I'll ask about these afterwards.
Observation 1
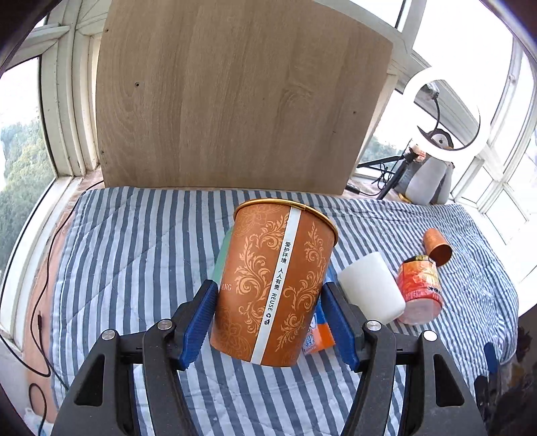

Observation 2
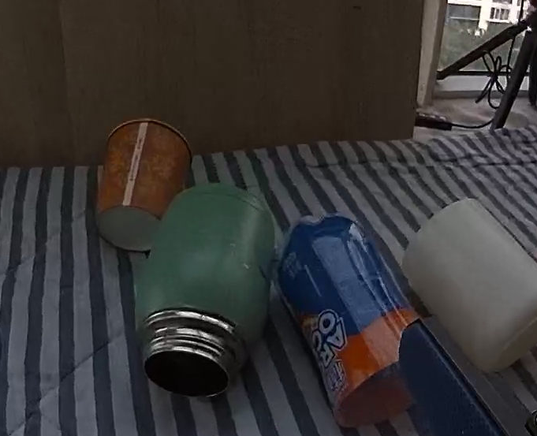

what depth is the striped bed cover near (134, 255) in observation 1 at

Its depth is about 239 millimeters.

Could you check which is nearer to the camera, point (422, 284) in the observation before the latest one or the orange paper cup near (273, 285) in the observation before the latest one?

The orange paper cup near (273, 285) in the observation before the latest one is in front.

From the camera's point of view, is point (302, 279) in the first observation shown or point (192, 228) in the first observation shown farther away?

Point (192, 228) in the first observation shown sits farther back.

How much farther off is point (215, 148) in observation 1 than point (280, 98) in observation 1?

My estimate is 43 millimeters.

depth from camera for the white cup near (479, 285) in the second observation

About 266 millimeters.

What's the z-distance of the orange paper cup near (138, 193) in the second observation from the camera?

I'd say 324 millimeters.

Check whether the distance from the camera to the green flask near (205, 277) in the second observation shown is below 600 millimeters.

Yes.

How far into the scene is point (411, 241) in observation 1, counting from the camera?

The depth is 438 millimeters.

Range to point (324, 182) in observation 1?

Around 418 millimeters.

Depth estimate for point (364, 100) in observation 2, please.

500 millimeters, roughly.

